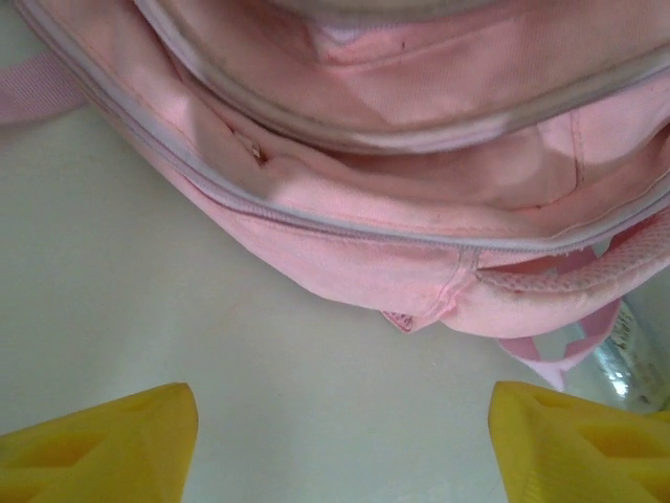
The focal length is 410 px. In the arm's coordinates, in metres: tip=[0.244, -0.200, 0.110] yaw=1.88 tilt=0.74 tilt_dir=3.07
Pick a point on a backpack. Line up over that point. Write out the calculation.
Backpack: pixel (345, 241)
Going straight down, the gripper lands at: (272, 377)
Offset right in the picture: about 0.013 m
Offset up in the picture: about 0.047 m
Picture right, in the arm's axes = (cos(yaw), sin(yaw)) = (cos(1.88), sin(1.88)) = (-0.304, 0.953)
Picture up, in the arm's axes = (-sin(yaw), cos(yaw)) = (-0.953, -0.304)
Move = offset right * picture right + offset up * picture up = 0.013 * (-0.304, 0.953) + 0.047 * (-0.953, -0.304) = (-0.049, -0.002) m
Goal = tip + move = (0.244, -0.200) + (-0.049, -0.002) = (0.195, -0.202) m
Distance to move = sqrt((-0.049)^2 + (-0.002)^2) = 0.049 m
Lined up to begin with (within 0.02 m)? 0.049 >= 0.02, so no
